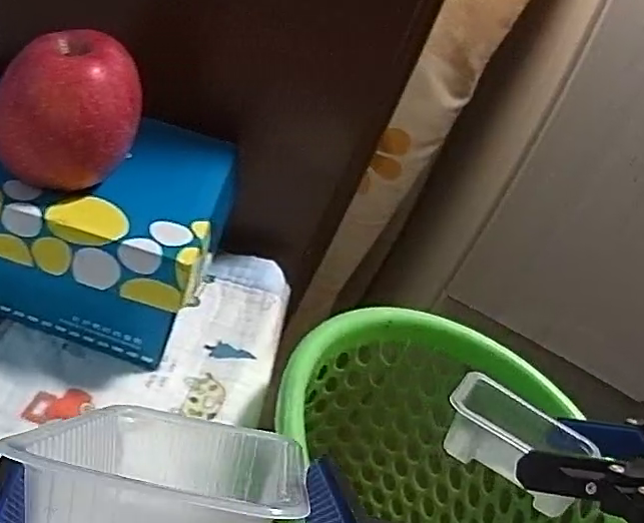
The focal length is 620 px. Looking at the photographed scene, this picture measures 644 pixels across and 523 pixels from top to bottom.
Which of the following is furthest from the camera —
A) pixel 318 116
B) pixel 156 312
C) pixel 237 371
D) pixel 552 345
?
pixel 552 345

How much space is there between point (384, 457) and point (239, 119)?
28.4 cm

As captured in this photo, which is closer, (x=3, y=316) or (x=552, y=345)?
(x=3, y=316)

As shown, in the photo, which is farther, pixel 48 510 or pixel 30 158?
pixel 30 158

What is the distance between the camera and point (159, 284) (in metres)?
0.307

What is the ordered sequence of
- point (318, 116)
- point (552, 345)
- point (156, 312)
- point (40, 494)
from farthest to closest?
point (552, 345)
point (318, 116)
point (156, 312)
point (40, 494)

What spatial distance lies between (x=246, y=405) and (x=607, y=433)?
0.207 metres

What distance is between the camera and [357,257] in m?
0.858

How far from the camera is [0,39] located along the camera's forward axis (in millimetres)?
405

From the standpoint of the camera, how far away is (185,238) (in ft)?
1.046

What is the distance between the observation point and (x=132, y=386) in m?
0.334

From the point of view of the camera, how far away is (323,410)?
0.420 meters

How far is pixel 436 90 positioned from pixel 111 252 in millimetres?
525

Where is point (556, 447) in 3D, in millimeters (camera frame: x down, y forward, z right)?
(92, 299, 127)

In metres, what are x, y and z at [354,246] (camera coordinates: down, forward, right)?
(-0.020, 0.841, 0.044)

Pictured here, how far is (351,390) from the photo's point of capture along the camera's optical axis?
42.5 cm

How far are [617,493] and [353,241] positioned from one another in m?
0.630

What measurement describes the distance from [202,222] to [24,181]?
101 mm

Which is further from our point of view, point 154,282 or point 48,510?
point 154,282

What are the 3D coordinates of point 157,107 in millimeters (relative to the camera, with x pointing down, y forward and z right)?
(-113, 429, -115)

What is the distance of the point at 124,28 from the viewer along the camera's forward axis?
1.318 feet

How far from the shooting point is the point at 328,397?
16.15 inches

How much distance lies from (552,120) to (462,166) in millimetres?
209
